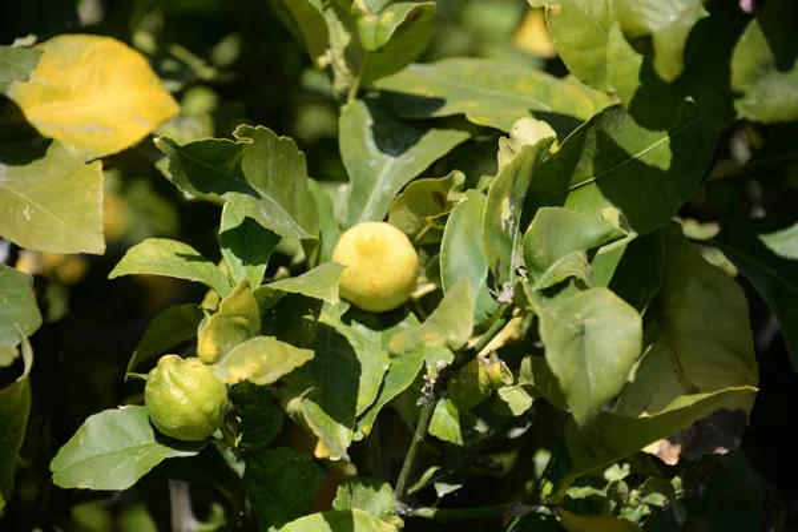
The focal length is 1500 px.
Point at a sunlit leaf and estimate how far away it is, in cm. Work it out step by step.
Pixel: (93, 95)
Opposite edges: (15, 83), (178, 111)
Span in the image = sqrt((178 - 15)**2 + (111 - 83)**2) = 165 px
True span ~ 8.0 cm
Depth = focal length * true span / span in the image = 1500 * 8.0 / 165 = 72.7 cm
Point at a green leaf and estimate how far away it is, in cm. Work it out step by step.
Pixel: (490, 95)
Opposite edges: (375, 84), (609, 103)
Span in the image = sqrt((609 - 375)**2 + (103 - 84)**2) = 235 px
True span ~ 11.5 cm
Depth = focal length * true span / span in the image = 1500 * 11.5 / 235 = 73.4 cm
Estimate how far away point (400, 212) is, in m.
0.670
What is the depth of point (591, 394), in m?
0.527
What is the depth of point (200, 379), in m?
0.588
